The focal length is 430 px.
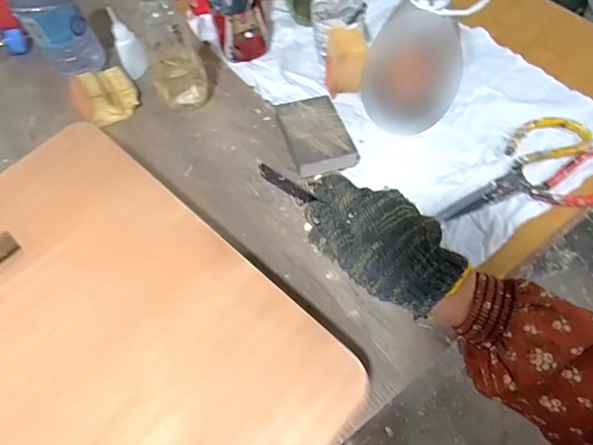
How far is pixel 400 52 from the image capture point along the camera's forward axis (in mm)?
468

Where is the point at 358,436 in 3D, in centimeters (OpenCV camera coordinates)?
(16.0, 54.9, 109.7)

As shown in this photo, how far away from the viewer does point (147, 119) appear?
54.2cm

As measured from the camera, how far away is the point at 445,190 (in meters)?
0.474

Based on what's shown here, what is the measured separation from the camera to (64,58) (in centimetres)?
55.3

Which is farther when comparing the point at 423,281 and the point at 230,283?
the point at 230,283

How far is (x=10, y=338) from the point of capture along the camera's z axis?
0.365 metres

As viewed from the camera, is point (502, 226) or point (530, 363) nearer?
point (530, 363)

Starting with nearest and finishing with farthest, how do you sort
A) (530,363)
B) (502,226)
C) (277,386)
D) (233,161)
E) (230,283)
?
(530,363), (277,386), (230,283), (502,226), (233,161)

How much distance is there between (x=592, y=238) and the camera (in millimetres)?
1284

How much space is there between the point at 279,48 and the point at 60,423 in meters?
0.501

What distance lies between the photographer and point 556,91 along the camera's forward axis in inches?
20.69

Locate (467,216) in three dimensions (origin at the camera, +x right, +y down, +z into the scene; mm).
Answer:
(182, -7, 456)

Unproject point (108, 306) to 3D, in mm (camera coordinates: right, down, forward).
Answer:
(-163, 73, 371)

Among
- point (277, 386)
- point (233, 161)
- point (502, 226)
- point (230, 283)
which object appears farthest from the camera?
point (233, 161)

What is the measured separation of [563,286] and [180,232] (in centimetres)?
122.9

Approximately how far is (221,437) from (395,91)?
394mm

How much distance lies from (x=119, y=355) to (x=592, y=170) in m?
0.510

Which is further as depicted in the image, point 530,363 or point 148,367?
point 148,367

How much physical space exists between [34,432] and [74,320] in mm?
87

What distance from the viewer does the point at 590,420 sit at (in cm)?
27.7

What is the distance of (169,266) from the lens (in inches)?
15.16

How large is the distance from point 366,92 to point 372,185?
0.382 feet
